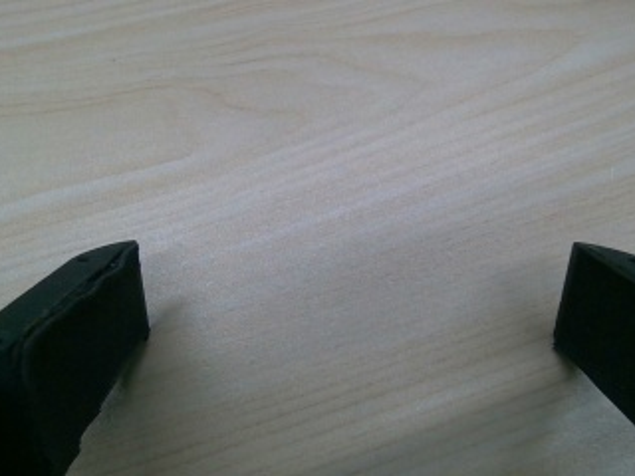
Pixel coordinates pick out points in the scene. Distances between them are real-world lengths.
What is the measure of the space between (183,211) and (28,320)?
0.056 meters

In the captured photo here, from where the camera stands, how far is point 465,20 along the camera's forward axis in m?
0.144

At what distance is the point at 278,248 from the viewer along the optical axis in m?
0.107

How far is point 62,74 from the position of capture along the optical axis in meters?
0.132

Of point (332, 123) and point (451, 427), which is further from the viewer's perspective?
point (332, 123)

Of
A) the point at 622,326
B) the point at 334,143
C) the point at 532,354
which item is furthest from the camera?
the point at 334,143

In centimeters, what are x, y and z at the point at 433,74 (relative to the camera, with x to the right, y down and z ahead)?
(3.6, -5.1, 13.3)

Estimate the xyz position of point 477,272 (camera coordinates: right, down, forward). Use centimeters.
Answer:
(3.8, 0.8, 10.4)

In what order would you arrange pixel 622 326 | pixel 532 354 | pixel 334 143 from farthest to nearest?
pixel 334 143
pixel 532 354
pixel 622 326

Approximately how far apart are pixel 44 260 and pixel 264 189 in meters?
0.058

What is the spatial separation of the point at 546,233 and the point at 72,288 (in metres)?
0.106

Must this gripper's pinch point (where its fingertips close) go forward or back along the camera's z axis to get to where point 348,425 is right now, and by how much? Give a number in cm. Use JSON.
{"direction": "back", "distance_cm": 2.3}

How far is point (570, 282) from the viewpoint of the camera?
0.271 feet

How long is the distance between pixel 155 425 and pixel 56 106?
0.098m

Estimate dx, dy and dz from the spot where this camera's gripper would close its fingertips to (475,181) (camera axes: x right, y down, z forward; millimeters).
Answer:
(34, -22, 3)

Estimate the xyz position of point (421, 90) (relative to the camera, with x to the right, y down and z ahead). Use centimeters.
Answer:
(3.1, -4.5, 13.0)

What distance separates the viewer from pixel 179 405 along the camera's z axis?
0.091 m

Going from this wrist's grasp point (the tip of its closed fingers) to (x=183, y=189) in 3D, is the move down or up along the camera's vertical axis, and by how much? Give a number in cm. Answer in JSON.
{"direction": "up", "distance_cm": 1.9}

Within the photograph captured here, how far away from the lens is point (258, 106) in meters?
0.127

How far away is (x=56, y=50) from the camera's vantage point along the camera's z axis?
0.447 feet

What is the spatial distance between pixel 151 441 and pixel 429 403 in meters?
0.058

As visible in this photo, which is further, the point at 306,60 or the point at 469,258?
the point at 306,60

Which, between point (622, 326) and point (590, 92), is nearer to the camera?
point (622, 326)

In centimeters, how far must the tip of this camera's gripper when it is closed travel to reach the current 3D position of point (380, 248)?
1.0

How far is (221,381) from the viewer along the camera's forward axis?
9.3cm

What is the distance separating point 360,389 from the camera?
0.092 meters
